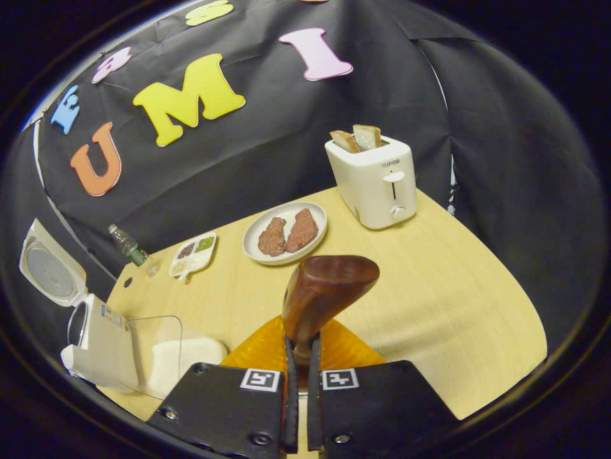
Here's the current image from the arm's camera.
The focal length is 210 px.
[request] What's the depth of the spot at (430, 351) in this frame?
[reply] 167 millimetres.
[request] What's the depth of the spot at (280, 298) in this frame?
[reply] 321 millimetres.
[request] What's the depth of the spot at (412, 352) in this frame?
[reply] 176 millimetres.
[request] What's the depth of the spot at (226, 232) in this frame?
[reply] 566 millimetres.
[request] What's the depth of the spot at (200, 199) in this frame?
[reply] 667 millimetres.
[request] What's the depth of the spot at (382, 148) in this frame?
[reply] 301 millimetres.
